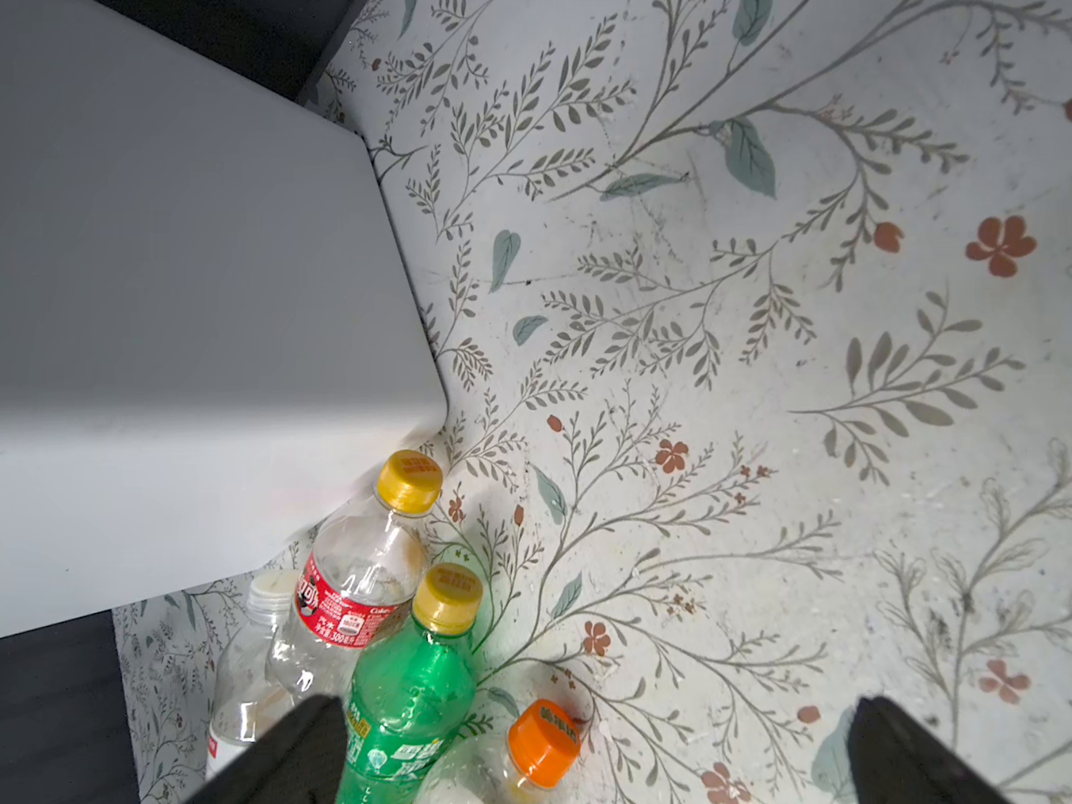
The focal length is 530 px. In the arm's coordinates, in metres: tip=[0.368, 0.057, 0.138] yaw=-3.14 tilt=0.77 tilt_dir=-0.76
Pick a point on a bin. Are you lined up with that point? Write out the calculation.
Bin: pixel (112, 287)
Where the gripper would land if lowered vertically: (788, 575)
Error right in the image ≈ -0.193 m
Error up in the image ≈ 0.098 m
Image right, in the arm's axes = (cos(yaw), sin(yaw)) = (cos(-3.14), sin(-3.14)) = (-1.000, -0.002)
Image up, in the arm's axes = (-sin(yaw), cos(yaw)) = (0.002, -1.000)
Move = error right * image right + error up * image up = -0.193 * (-1.000, -0.002) + 0.098 * (0.002, -1.000) = (0.193, -0.098) m
Target = tip + move = (0.368, 0.057) + (0.193, -0.098) = (0.561, -0.041) m
Distance to move = sqrt(0.193^2 + (-0.098)^2) = 0.216 m
Lined up (within 0.02 m)? 0.216 >= 0.02, so no
